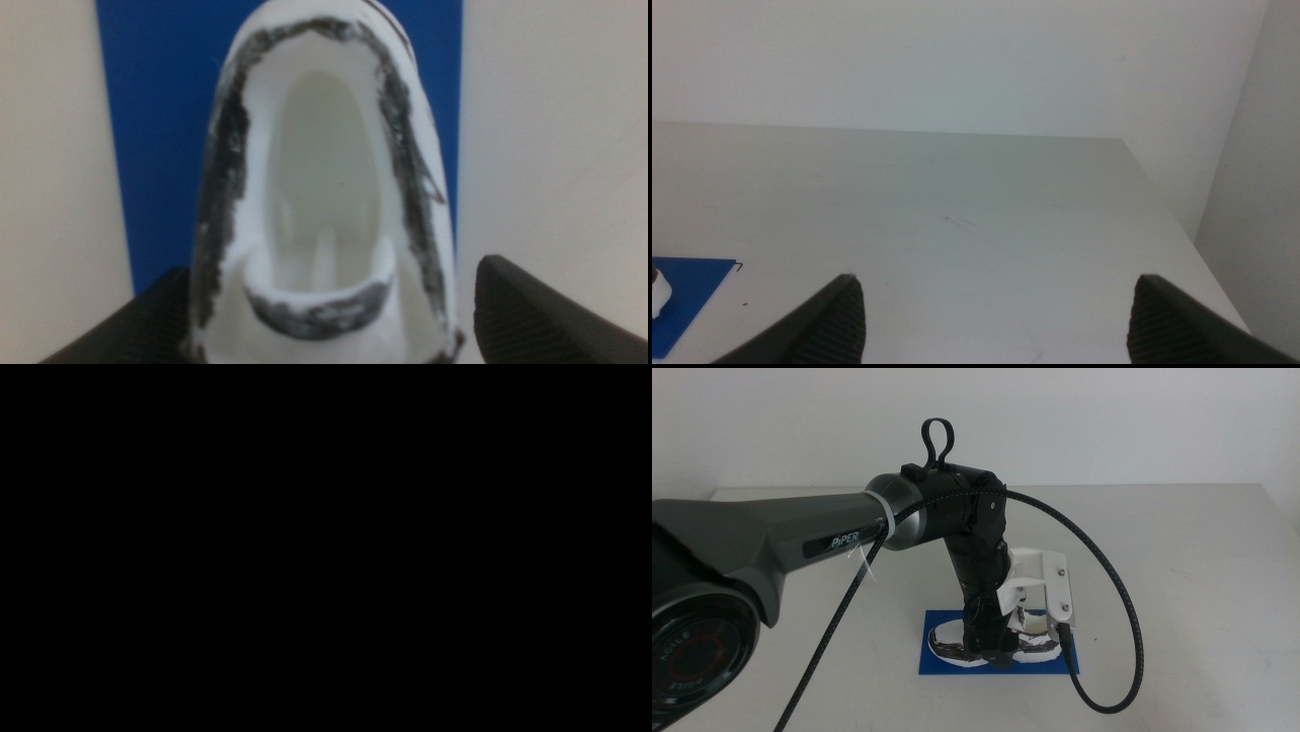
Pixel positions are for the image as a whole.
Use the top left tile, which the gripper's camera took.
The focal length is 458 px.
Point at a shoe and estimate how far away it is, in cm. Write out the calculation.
Pixel: (325, 152)
Opposite edges: (202, 182), (445, 182)
Apparent span = 445 - 202 = 243 px
Actual span: about 7.1 cm
Depth = focal length * actual span / apparent span = 458 * 7.1 / 243 = 13.4 cm
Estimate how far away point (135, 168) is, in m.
0.15
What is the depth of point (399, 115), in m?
0.13
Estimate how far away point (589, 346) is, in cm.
7.6
